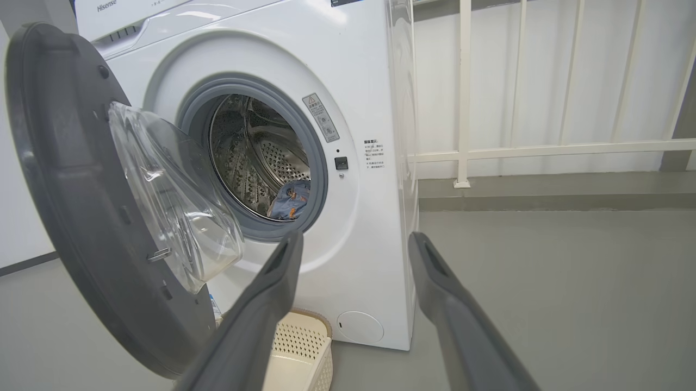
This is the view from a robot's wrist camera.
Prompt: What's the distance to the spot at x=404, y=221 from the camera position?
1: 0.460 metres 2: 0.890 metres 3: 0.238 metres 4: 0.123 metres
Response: 1

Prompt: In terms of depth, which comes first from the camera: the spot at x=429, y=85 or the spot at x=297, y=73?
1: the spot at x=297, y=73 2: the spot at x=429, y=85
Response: 1

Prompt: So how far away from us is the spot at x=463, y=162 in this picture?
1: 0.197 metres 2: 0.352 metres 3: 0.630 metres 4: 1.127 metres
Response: 4

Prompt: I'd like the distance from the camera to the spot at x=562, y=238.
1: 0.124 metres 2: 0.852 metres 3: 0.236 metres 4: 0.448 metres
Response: 2

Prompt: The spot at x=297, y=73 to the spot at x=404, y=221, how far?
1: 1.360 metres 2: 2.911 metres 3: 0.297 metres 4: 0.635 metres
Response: 3

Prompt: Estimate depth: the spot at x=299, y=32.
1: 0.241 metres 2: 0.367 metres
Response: 2

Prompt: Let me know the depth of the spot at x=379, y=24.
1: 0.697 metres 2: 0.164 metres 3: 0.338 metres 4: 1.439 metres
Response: 3

